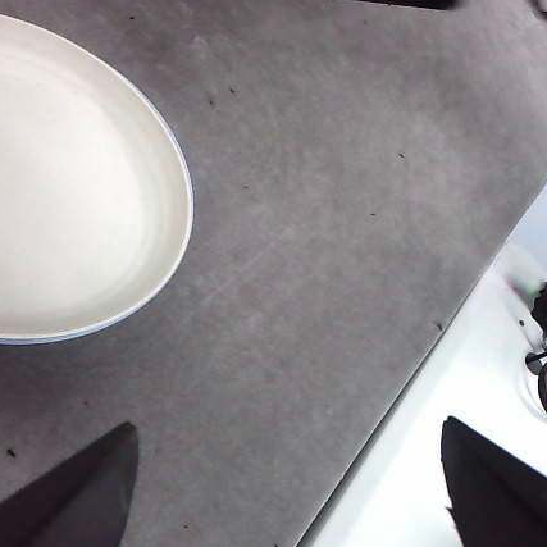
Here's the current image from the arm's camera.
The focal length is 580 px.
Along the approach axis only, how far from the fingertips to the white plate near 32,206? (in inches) Roughly 8.8 in.
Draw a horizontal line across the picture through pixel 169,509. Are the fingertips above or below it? In the picture, the fingertips are above pixel 169,509.
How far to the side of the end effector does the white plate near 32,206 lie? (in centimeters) Close to 14.8 cm to the left.
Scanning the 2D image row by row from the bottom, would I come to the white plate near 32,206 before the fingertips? No.
